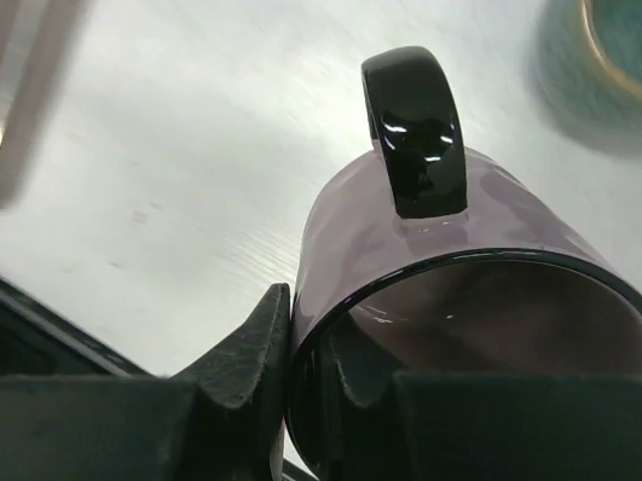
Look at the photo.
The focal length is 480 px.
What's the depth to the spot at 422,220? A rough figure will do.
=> 10 cm
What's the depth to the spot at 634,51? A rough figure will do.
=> 27 cm
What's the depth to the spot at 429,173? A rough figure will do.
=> 10 cm
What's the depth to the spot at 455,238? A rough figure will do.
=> 10 cm
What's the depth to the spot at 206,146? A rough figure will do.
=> 34 cm
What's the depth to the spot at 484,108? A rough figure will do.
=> 29 cm
